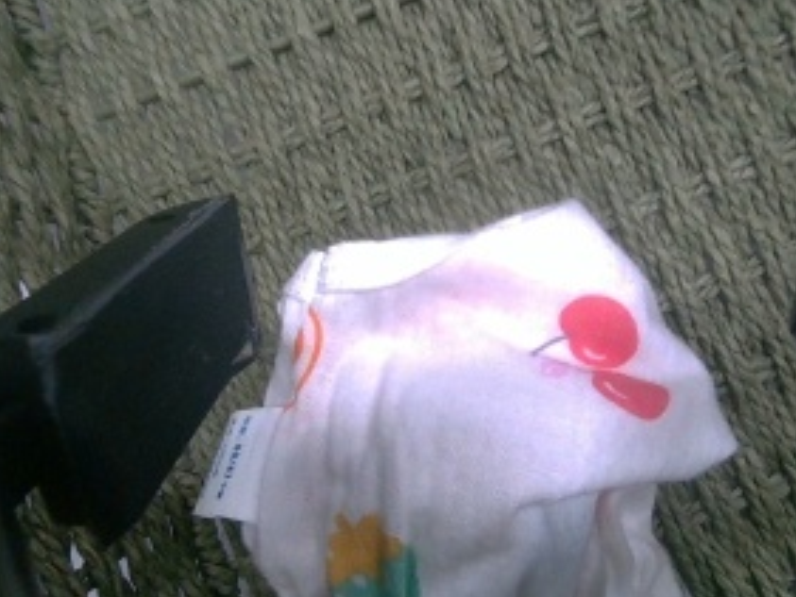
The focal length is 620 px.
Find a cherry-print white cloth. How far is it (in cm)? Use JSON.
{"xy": [494, 394], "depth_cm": 10.6}
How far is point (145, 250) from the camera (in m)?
0.072
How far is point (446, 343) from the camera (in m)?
0.112
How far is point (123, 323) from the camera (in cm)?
6.6
